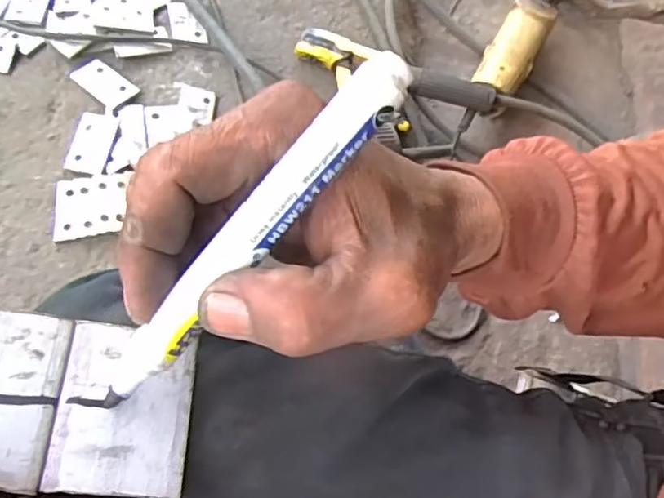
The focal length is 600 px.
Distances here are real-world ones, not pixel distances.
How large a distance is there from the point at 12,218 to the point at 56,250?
0.057 meters

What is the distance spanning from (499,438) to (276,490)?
0.100 metres

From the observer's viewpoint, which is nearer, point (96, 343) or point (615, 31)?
point (96, 343)

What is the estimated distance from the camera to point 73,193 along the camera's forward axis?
0.613 metres

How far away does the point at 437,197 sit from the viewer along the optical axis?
20.8cm

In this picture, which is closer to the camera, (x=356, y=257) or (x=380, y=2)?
(x=356, y=257)

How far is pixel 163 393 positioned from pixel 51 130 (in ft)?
1.791

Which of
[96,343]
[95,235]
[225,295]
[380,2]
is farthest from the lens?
[380,2]

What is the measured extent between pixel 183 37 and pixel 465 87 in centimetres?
34.9

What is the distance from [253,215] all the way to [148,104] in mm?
562

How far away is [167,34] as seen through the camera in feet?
2.384

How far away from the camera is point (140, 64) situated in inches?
27.78

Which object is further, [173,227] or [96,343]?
[96,343]

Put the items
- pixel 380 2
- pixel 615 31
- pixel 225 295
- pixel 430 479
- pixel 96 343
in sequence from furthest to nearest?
pixel 615 31, pixel 380 2, pixel 430 479, pixel 96 343, pixel 225 295

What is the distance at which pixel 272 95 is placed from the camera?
0.178m

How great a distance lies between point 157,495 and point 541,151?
7.74 inches

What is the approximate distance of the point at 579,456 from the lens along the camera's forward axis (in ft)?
0.870

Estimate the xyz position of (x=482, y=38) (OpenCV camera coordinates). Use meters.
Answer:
(0.225, -0.315, 0.905)

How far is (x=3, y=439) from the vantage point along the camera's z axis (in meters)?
0.172

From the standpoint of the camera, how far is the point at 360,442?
0.217m

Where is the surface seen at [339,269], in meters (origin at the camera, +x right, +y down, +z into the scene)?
(0.002, 0.006, 0.168)

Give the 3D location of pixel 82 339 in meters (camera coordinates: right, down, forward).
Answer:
(-0.079, 0.029, 0.192)

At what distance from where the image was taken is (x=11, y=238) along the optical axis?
588 mm
